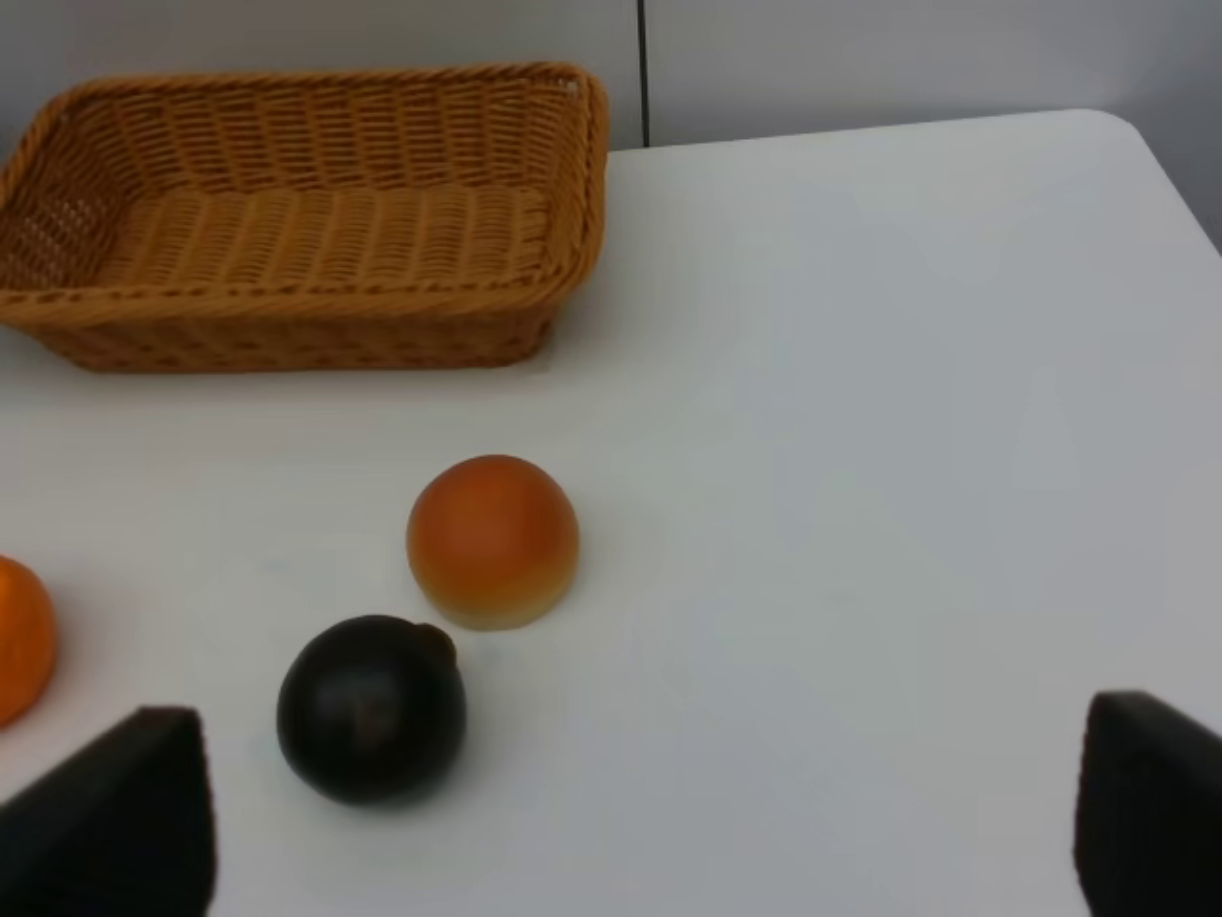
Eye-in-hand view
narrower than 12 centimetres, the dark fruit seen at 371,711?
Yes.

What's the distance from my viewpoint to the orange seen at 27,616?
Approximately 42.0 centimetres.

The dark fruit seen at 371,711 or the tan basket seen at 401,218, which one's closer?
The dark fruit.

